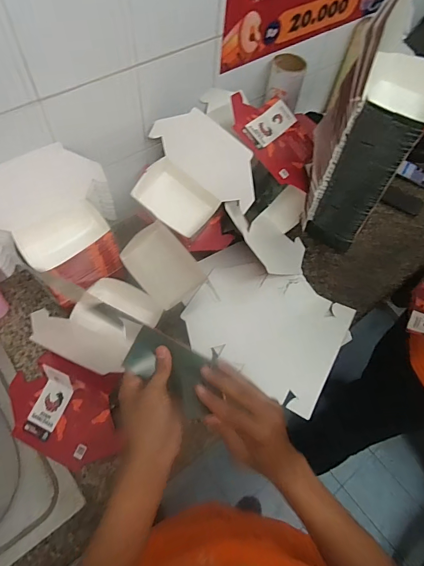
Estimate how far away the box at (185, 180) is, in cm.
83.0
